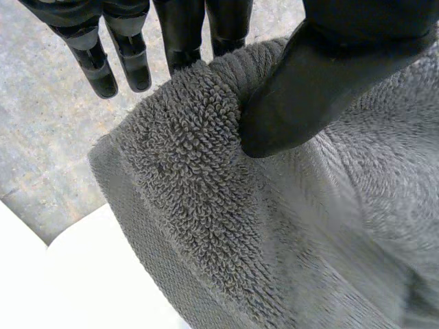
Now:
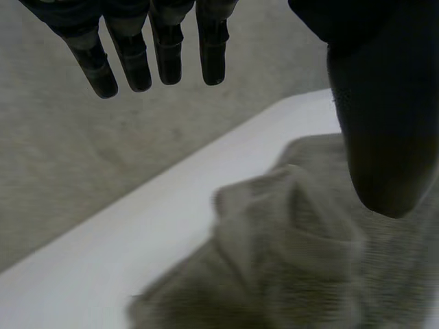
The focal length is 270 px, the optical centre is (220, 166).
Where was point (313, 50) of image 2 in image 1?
out of view
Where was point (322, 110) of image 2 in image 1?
out of view
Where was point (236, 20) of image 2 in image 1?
out of view
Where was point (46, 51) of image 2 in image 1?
out of view
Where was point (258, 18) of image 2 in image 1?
out of view
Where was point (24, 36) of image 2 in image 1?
out of view
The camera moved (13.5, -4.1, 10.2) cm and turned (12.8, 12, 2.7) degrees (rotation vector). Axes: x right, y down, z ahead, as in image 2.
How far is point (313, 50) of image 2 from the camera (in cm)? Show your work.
Match in image 1: out of view, so can't triangulate
Depth by eye: about 103.6 cm
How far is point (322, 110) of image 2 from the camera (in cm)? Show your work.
Match in image 1: out of view, so can't triangulate
Depth by eye: about 70.3 cm
